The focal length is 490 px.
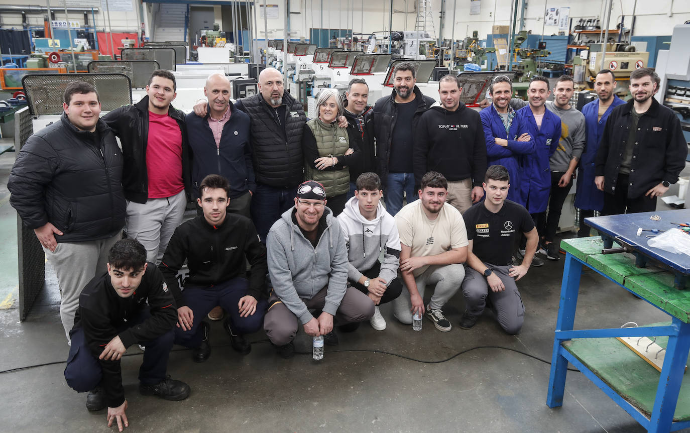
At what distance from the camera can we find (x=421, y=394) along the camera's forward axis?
2.56 m

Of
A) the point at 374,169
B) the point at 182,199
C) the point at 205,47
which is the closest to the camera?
the point at 182,199

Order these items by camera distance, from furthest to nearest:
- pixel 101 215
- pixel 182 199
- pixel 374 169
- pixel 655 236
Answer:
pixel 374 169, pixel 182 199, pixel 101 215, pixel 655 236

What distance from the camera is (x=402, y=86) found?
142 inches

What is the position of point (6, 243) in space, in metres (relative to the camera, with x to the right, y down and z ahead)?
(-3.09, 0.25, 4.49)

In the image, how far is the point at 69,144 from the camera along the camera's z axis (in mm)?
2457

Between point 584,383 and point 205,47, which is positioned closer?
point 584,383

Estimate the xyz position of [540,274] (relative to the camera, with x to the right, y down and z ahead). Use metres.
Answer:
(1.59, 0.47, 4.00)

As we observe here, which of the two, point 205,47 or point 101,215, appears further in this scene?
point 205,47

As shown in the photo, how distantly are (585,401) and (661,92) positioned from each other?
625cm

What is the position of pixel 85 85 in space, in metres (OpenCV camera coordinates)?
(-1.31, -0.66, 2.48)

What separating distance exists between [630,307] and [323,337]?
87.2 inches

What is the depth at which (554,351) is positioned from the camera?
2414mm

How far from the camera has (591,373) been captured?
2195 millimetres

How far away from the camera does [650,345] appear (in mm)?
2328

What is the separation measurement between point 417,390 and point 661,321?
6.17 ft

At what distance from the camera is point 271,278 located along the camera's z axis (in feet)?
9.22

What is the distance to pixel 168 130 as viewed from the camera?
2.93 meters

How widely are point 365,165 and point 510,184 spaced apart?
114cm

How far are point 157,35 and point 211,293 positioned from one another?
2255 centimetres

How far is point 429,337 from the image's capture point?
10.2ft

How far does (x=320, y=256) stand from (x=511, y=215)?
133 centimetres
